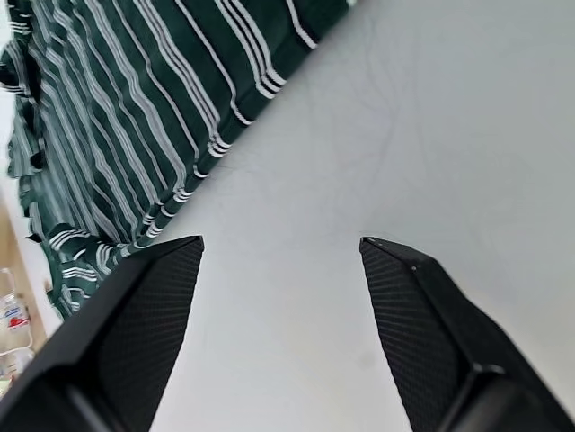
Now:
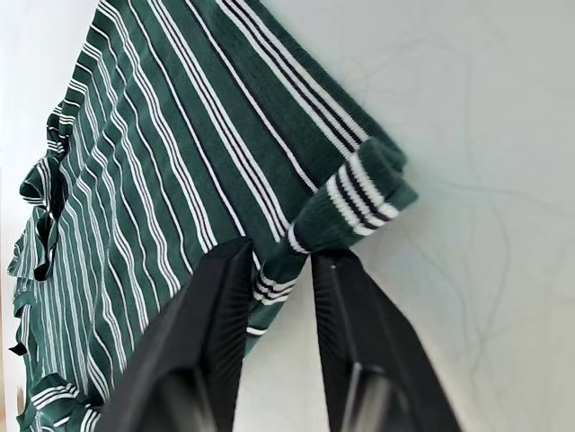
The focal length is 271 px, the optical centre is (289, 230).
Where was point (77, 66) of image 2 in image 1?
out of view
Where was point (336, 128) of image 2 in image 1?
out of view
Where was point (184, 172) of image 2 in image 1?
[152, 13]
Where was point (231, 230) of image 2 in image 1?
[197, 49]
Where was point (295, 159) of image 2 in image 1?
out of view
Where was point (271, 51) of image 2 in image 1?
out of view
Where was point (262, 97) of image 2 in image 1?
out of view
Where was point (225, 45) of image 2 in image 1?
out of view
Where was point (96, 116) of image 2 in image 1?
out of view
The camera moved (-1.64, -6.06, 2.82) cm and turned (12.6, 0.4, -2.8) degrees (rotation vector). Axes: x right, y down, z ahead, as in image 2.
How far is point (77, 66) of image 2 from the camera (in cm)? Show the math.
Same point in image 1: out of view, so can't triangulate
Estimated depth ≈ 25.5 cm
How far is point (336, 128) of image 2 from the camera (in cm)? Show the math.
Same point in image 1: out of view, so can't triangulate
Estimated depth ≈ 9.6 cm
